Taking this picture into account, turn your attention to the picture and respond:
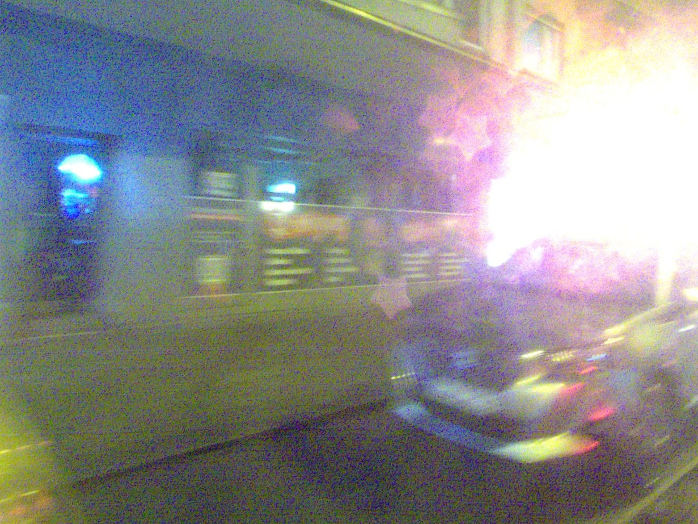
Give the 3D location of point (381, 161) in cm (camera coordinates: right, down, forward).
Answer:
(57, -169, 978)

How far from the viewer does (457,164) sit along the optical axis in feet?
35.4

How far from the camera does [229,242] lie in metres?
7.55

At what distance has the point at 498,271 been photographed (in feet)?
16.4

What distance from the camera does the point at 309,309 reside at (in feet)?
27.9

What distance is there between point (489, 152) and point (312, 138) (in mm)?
4564

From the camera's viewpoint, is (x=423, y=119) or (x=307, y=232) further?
(x=423, y=119)

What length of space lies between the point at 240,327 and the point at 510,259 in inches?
142

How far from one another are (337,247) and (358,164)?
18.2 ft

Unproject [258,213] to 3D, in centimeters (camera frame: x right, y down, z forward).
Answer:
(-127, -65, 780)

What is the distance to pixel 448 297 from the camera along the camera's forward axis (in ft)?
13.6

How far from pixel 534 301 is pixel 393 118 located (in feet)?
20.5

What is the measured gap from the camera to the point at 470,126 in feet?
36.4

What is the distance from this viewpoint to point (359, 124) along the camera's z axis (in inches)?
356

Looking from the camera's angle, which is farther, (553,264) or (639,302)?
(553,264)

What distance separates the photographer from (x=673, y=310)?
386 cm

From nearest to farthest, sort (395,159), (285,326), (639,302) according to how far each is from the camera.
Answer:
(639,302)
(285,326)
(395,159)

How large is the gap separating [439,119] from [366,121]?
188 cm

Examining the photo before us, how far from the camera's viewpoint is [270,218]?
796 cm

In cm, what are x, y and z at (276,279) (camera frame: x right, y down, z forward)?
(-105, 24, 807)

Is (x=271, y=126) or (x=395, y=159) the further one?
(x=395, y=159)

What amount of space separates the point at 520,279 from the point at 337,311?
420 cm

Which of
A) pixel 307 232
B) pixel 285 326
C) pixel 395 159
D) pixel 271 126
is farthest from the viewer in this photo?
pixel 395 159
